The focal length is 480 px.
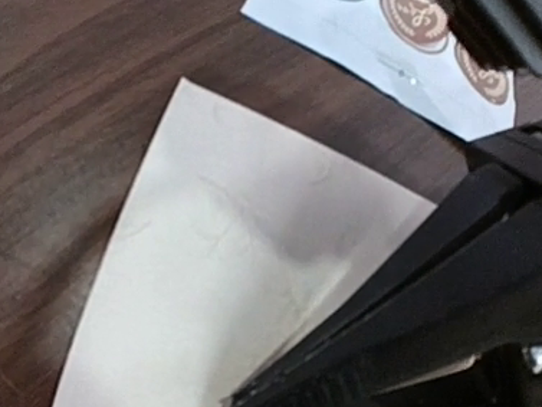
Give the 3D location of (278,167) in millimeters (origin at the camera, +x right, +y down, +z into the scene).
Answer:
(2, -10, 130)

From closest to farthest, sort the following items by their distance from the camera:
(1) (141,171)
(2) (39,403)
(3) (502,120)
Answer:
(2) (39,403) < (1) (141,171) < (3) (502,120)

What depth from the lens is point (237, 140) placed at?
0.128 m

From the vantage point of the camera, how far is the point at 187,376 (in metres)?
0.104

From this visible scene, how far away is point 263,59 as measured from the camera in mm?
140

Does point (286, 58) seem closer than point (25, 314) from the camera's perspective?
No

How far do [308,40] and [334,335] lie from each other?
98mm

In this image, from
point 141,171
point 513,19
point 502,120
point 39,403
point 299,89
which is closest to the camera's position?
point 513,19

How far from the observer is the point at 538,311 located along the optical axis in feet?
0.210

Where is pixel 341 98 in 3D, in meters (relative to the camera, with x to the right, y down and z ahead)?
(0.022, -0.033, 0.147)

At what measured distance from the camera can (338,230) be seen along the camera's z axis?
0.132 m

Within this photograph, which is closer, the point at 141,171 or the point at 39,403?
the point at 39,403

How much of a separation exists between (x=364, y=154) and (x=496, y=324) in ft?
0.274

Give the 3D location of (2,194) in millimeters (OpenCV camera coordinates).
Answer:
(-62, -3, 100)

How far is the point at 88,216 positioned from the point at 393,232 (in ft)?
0.279

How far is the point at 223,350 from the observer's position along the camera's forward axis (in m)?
0.109

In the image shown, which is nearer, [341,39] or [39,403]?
[39,403]

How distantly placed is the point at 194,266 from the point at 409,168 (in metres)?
0.077

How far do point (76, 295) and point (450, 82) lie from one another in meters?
0.146

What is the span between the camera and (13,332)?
0.303 feet

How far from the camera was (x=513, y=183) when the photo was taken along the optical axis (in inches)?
3.45

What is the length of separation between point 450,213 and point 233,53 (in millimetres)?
78

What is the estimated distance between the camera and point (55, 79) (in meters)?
0.113
